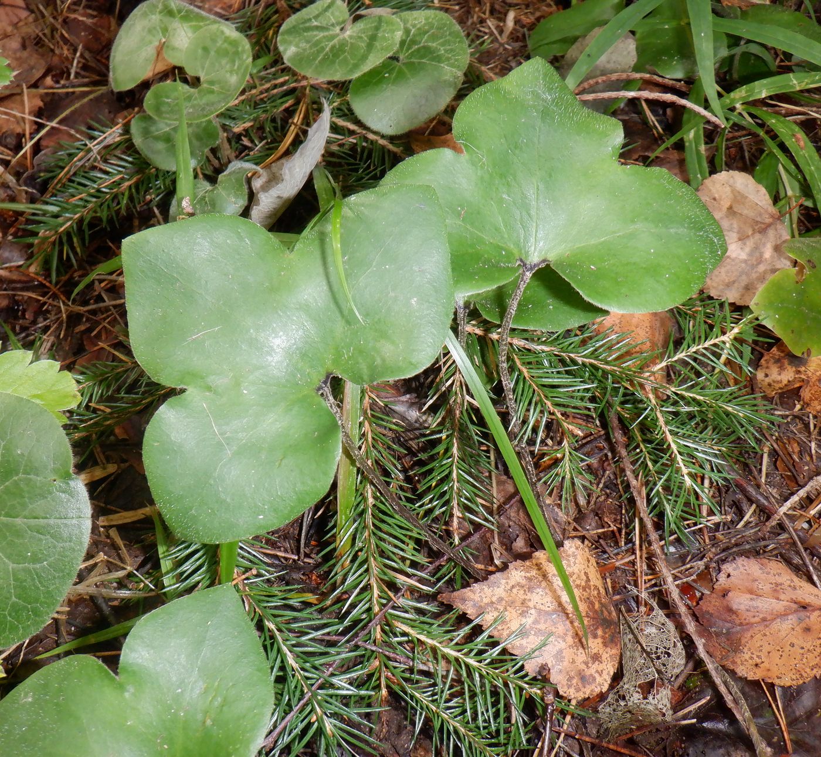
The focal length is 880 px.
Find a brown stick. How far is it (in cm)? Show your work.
Pixel: (654, 96)
Opposite edges: (580, 94), (723, 124)
Span in pixels = sqrt((723 - 580)**2 + (124 - 94)**2) = 146 px
Physical span ~ 3.8 cm
Depth = focal length * physical span / span in pixels = 880 * 3.8 / 146 = 22.9 cm
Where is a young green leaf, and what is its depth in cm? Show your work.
Pixel: (275, 350)
Opposite edges: (154, 495), (416, 187)
Span in pixels = sqrt((416 - 154)**2 + (495 - 187)**2) = 404 px
Physical span ~ 8.2 cm
Depth = focal length * physical span / span in pixels = 880 * 8.2 / 404 = 17.9 cm
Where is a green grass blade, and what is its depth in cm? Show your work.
Pixel: (514, 467)
Opposite edges: (453, 334), (585, 642)
Span in pixels = sqrt((585 - 453)**2 + (642 - 334)**2) = 335 px
Physical span ~ 7.6 cm
Depth = focal length * physical span / span in pixels = 880 * 7.6 / 335 = 20.0 cm
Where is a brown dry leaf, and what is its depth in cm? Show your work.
Pixel: (551, 618)
Opposite edges: (494, 576), (615, 668)
Span in pixels = sqrt((615 - 494)**2 + (668 - 576)**2) = 152 px
Physical span ~ 3.6 cm
Depth = focal length * physical span / span in pixels = 880 * 3.6 / 152 = 20.8 cm
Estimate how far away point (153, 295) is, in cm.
17.8
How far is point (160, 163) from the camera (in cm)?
24.1
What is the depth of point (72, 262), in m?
0.263
